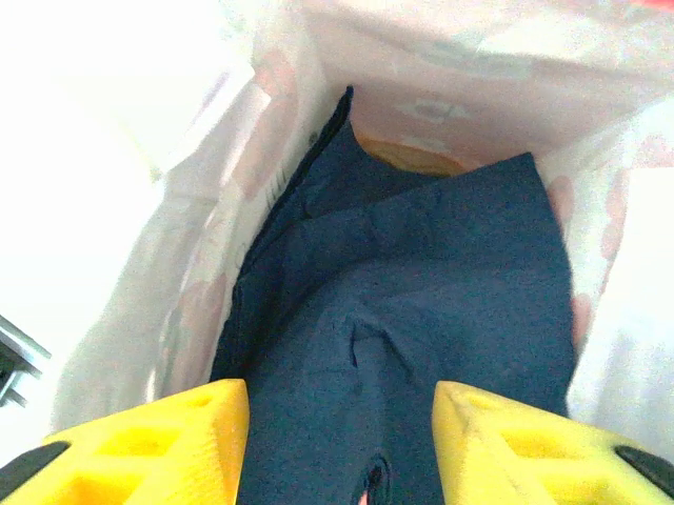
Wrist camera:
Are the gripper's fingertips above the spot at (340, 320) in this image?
no
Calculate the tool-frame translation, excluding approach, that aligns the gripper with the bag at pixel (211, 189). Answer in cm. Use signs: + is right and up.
[-3.7, 3.5]
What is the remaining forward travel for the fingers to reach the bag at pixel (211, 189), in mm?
44
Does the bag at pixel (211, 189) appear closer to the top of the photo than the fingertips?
yes
